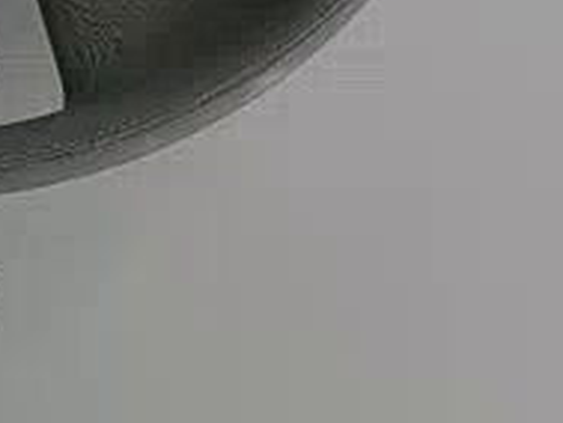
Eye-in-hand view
Estimate the camera's range to the surface at (478, 388).
A: 27.9 centimetres
B: 13.5 centimetres
C: 57.4 centimetres
=> A
Is it the case that the surface at (507, 126) lies farther from the camera than the surface at (138, 72)?
A: No
B: Yes
=> B
i need the depth for the surface at (180, 242)
A: 24.6 centimetres
B: 15.2 centimetres
=> A
Determine the distance from the surface at (58, 400) to the surface at (540, 129).
A: 8.5 centimetres
B: 13.7 centimetres
C: 22.1 centimetres
=> C
How much distance separates the camera from the surface at (58, 400)?
A: 39.1 centimetres
B: 24.6 centimetres
=> B
